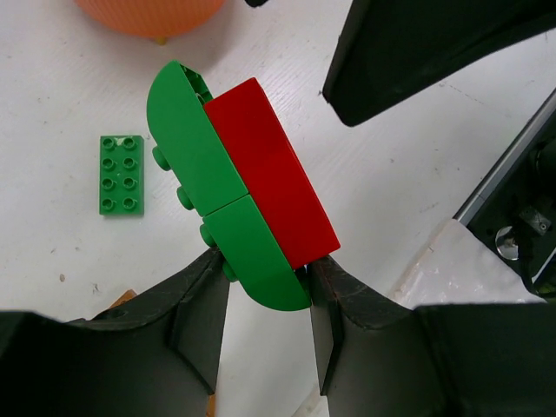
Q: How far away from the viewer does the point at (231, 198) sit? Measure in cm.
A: 11.4 cm.
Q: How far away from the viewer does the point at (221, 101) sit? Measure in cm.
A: 10.7 cm.
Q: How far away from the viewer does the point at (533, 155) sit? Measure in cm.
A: 30.4 cm.
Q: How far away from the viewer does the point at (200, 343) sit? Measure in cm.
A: 9.6 cm.
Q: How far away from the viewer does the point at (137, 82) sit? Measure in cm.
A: 28.5 cm.
